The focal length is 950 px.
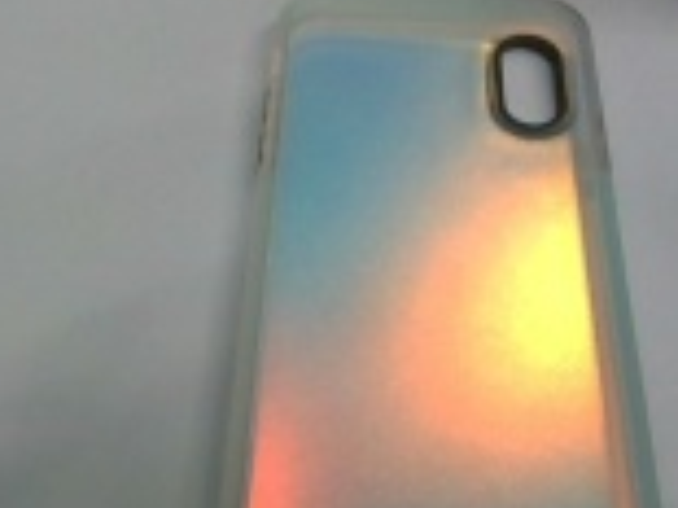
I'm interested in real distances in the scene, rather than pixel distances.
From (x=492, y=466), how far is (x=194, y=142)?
0.10 metres

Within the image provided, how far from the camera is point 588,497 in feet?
0.57

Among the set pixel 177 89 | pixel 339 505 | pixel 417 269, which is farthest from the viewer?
pixel 177 89

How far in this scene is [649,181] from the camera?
0.706ft

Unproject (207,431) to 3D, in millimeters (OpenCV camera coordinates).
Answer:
(-25, 33, 176)

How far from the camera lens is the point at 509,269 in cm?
20.0

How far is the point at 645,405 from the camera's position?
186mm

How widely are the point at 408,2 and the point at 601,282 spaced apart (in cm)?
8.9

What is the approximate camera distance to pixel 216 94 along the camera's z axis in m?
0.22

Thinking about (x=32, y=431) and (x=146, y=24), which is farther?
(x=146, y=24)

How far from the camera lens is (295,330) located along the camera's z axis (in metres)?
0.19

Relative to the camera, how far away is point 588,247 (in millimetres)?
204

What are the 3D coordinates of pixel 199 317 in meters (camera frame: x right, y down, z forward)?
(-0.028, 0.013, 0.189)

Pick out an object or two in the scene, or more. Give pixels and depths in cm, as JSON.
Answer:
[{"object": "phone case", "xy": [435, 343], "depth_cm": 19.0}]

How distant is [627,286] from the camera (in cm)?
20.0

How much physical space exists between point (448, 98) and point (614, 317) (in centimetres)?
6.4

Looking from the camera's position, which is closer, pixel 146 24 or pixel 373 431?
pixel 373 431

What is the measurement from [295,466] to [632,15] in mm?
146
